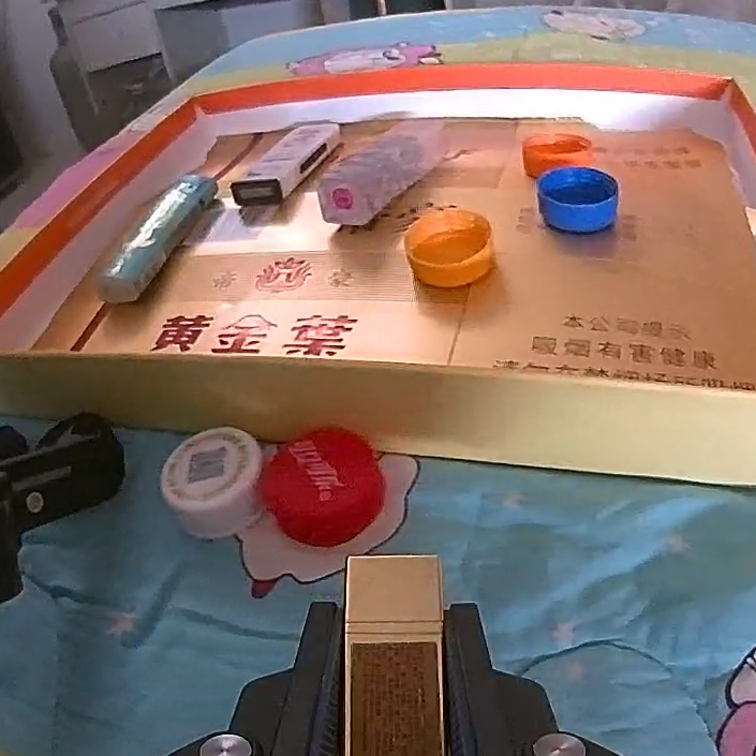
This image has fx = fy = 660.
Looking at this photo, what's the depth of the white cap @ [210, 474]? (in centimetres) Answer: 16.9 cm.
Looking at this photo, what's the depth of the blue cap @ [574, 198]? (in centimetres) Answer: 23.3 cm.
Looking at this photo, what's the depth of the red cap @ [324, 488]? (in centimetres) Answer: 16.1 cm.
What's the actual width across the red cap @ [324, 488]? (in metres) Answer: 0.029 m.
